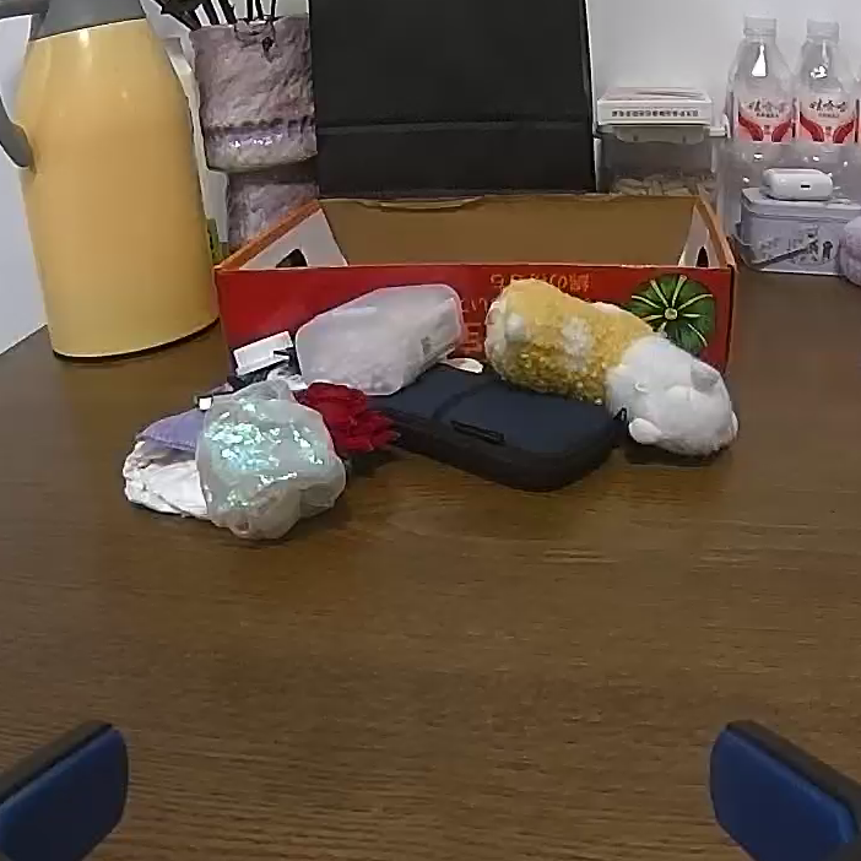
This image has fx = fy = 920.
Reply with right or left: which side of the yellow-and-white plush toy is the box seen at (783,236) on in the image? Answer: Right.
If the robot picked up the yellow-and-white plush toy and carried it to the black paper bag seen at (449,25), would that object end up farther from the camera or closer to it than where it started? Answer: Farther.
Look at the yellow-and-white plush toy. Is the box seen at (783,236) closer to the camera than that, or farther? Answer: Farther.
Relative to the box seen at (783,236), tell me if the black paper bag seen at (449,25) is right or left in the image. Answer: Left.
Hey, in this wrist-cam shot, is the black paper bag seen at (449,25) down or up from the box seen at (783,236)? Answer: Up.
